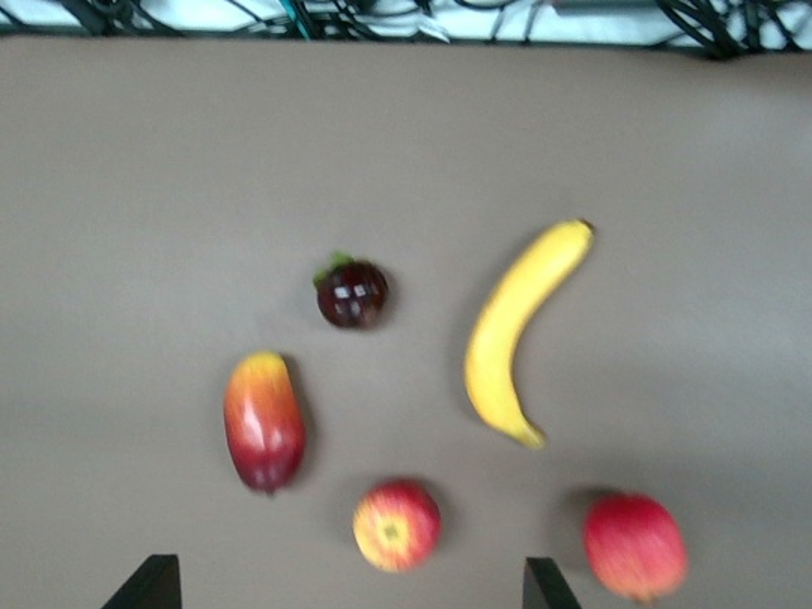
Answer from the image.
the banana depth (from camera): 46.7 cm
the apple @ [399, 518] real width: 7.0 cm
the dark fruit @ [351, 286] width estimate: 6.0 cm
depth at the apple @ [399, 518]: 46.5 cm
